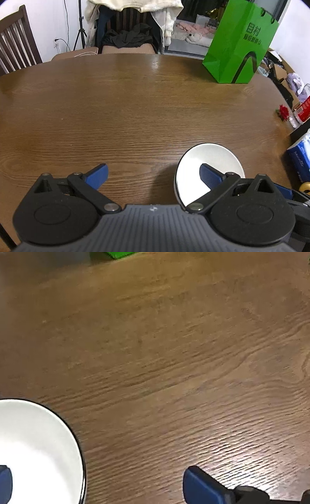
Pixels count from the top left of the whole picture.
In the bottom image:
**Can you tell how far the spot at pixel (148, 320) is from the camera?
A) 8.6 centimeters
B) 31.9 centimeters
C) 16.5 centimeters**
B)

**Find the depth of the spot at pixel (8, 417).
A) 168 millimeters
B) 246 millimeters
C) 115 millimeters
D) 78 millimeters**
A)

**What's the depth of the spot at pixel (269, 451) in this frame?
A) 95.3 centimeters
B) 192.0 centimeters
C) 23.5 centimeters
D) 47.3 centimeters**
C)

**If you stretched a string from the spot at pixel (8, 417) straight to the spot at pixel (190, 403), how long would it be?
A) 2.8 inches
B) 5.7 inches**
B)

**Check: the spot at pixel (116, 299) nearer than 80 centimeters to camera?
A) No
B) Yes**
B)

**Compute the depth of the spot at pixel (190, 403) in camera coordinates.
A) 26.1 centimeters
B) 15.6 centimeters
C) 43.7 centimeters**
A)

